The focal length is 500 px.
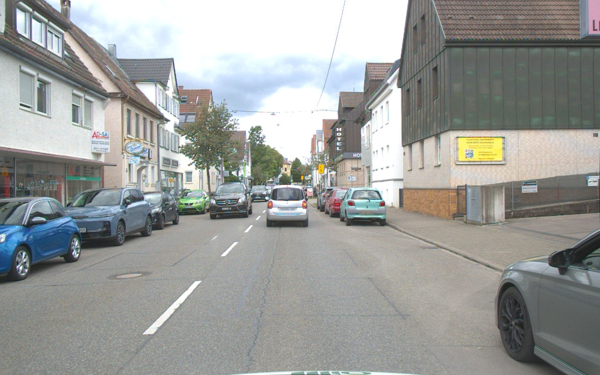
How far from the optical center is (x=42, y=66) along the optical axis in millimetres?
18326

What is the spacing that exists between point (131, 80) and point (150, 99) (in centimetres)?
308

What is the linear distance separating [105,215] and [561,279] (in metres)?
12.8

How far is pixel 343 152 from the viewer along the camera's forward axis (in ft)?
191

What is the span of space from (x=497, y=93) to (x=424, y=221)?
18.9 ft

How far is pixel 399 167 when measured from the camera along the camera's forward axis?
31290 millimetres

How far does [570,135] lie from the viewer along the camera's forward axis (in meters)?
20.6

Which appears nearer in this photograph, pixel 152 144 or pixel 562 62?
pixel 562 62

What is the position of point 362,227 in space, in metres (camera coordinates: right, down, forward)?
(2.33, 1.63, 20.39)

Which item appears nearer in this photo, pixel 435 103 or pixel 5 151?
pixel 5 151

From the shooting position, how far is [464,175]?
2047 centimetres

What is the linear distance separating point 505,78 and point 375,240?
9849mm

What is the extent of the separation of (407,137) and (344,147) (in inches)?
1201

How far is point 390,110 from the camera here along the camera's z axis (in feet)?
106

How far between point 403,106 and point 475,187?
439 inches

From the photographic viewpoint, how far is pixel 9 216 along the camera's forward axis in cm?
1091

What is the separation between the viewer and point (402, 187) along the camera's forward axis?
31.3 metres

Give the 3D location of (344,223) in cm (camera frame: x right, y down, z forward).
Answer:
(171, 161, 2197)

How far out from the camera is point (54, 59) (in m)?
20.5

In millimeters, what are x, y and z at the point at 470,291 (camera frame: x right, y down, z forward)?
(2541, 1562, 7755)

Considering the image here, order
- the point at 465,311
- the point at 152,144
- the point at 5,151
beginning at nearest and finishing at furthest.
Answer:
the point at 465,311
the point at 5,151
the point at 152,144

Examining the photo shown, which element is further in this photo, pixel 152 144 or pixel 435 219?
pixel 152 144

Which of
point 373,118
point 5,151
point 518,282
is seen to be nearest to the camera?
point 518,282
